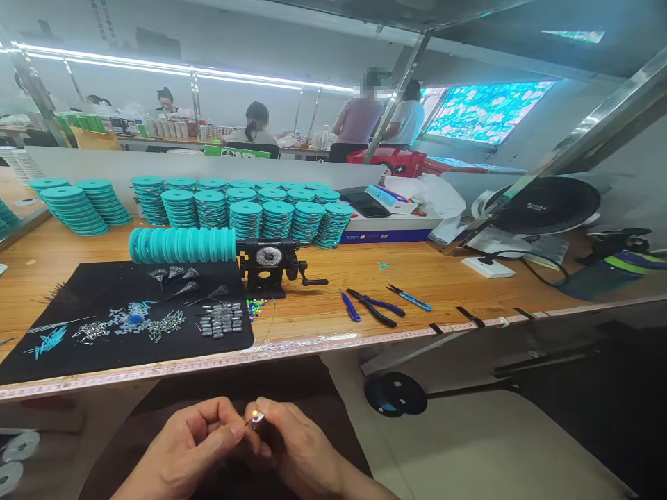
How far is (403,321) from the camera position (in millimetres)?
507

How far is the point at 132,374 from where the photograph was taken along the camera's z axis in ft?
0.823

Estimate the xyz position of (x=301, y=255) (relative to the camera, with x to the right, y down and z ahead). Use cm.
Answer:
(-9.2, 2.1, 62.1)

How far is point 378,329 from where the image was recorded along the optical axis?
47.0 cm

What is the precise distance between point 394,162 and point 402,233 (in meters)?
0.631

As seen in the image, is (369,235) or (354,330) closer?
(354,330)

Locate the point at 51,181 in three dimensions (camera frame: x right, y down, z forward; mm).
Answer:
(-680, -226, 359)

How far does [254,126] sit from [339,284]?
1.753 m

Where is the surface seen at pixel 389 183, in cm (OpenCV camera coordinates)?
(17.6, -29.8, 81.0)

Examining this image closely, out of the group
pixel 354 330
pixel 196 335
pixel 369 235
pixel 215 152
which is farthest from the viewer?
pixel 215 152

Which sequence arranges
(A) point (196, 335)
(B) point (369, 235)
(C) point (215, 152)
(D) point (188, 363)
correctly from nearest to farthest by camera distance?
(D) point (188, 363), (A) point (196, 335), (B) point (369, 235), (C) point (215, 152)

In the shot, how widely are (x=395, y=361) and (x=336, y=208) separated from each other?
84.9 cm

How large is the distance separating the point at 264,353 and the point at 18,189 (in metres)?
1.171

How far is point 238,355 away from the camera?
12.92 inches

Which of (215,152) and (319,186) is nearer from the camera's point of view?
(319,186)

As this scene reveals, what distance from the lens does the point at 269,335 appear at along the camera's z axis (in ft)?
1.240

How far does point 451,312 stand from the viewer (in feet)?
1.938

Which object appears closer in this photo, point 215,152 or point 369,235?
point 369,235

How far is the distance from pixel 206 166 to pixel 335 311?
0.787 m

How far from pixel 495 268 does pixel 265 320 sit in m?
0.719

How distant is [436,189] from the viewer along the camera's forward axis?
894 mm

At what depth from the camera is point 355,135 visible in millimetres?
2138

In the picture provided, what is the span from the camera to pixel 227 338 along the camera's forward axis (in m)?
0.342
